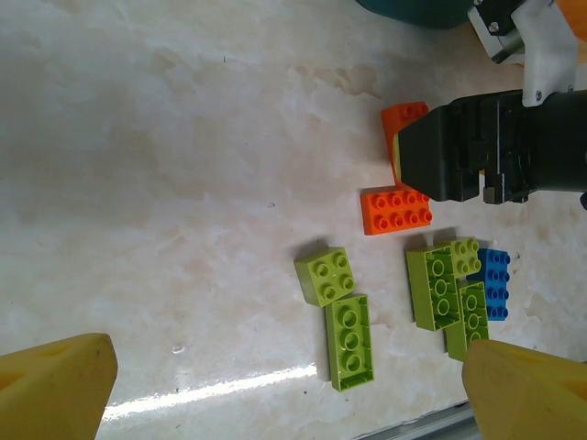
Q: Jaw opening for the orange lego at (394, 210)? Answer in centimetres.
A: ~3.3 cm
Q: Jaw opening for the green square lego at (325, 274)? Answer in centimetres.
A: ~3.5 cm
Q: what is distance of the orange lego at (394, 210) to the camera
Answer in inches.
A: ~11.2 in
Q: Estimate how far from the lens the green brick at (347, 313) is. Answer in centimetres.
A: ~26.2 cm
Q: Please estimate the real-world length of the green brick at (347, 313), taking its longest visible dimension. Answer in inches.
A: ~2.5 in
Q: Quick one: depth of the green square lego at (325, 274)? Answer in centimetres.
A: ~23.8 cm
